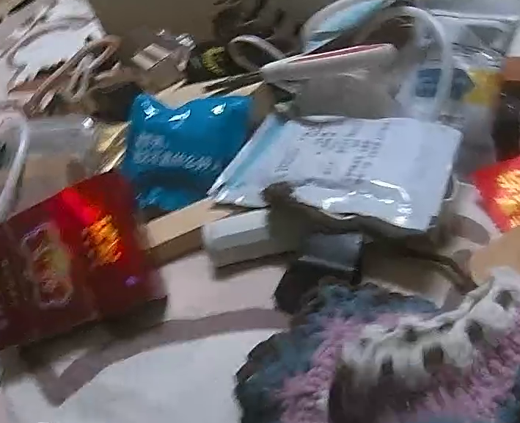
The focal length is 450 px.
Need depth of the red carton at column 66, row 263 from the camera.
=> about 0.171m
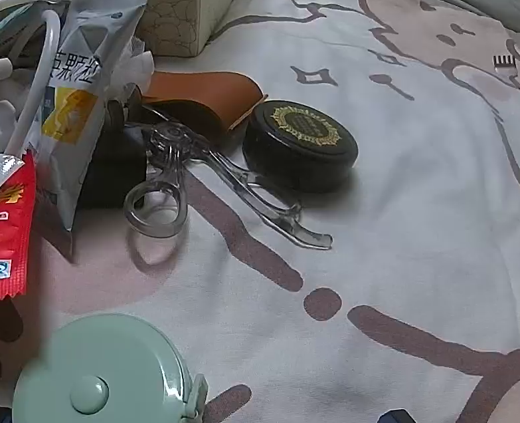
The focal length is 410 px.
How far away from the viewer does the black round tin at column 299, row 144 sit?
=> about 0.161m
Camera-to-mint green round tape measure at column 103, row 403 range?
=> about 0.083m
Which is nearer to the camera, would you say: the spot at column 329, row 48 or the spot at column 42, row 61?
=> the spot at column 42, row 61
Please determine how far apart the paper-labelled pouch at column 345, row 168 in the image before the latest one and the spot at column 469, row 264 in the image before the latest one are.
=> about 0.062m
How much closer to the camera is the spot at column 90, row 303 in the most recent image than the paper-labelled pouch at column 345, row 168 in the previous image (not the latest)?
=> 0.064m
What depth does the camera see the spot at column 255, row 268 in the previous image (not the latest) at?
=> about 0.187m
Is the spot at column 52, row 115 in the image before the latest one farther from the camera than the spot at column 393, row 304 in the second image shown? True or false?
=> true
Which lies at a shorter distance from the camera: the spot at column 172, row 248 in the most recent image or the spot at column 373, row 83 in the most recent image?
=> the spot at column 172, row 248 in the most recent image
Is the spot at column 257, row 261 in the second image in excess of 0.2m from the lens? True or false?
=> false
